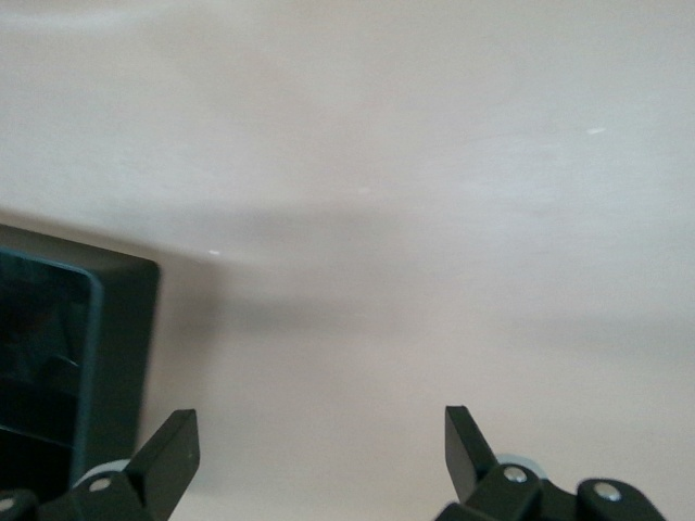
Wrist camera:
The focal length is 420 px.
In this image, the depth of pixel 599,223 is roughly 0.358 meters.
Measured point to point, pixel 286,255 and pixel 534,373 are 0.254 meters apart.
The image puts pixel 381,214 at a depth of 0.380 meters.
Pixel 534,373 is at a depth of 0.383 meters.
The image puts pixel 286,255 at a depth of 0.397 meters.
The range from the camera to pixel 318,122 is 0.376 meters.
